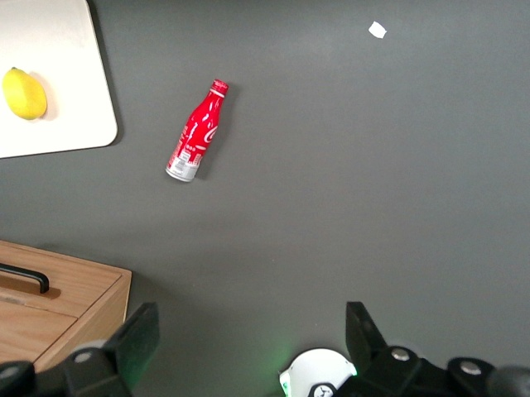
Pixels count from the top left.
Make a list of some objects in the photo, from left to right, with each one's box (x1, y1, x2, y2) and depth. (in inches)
- wooden drawer box: [0, 241, 132, 371], 20.9 in
- white tray: [0, 0, 117, 158], 21.9 in
- yellow lemon: [2, 68, 47, 120], 21.1 in
- red bottle: [166, 79, 229, 182], 21.7 in
- white paper scrap: [369, 22, 387, 39], 21.7 in

